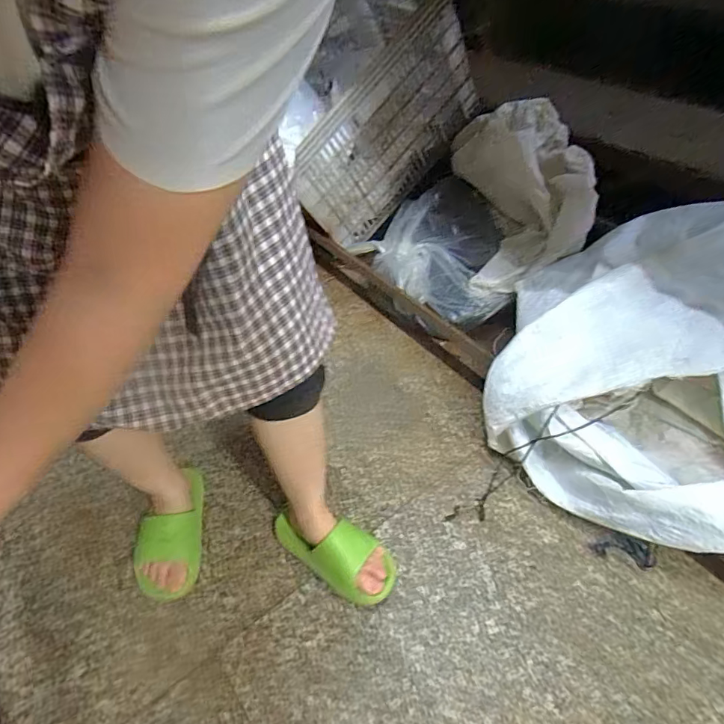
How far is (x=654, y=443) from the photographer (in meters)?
1.026

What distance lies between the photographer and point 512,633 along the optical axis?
783 mm

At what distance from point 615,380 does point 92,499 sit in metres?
1.021

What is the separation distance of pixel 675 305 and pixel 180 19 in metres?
0.963

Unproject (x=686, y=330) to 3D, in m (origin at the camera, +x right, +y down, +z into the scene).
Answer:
(0.586, -0.057, 0.863)

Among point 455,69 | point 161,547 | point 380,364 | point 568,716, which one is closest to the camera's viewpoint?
point 568,716

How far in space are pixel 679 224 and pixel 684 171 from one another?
115 mm

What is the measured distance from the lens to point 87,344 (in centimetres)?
28.9

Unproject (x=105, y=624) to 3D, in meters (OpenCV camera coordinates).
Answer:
(-0.414, 0.425, 0.773)

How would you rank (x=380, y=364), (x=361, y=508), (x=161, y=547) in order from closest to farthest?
(x=161, y=547) < (x=361, y=508) < (x=380, y=364)

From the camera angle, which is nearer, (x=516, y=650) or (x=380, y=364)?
(x=516, y=650)

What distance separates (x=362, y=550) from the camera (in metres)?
0.798

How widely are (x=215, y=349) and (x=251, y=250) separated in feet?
0.378

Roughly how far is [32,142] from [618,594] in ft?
3.262

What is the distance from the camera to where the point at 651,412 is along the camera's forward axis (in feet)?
3.367

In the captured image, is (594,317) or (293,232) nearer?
(293,232)

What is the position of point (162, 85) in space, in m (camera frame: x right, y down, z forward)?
(-0.082, -0.113, 0.196)

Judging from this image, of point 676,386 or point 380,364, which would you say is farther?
point 380,364

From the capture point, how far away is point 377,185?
1456mm

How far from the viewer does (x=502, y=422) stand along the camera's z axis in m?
0.924

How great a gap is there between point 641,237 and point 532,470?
0.637 m

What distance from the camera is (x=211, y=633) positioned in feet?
2.532

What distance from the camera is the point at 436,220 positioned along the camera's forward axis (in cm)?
142.5
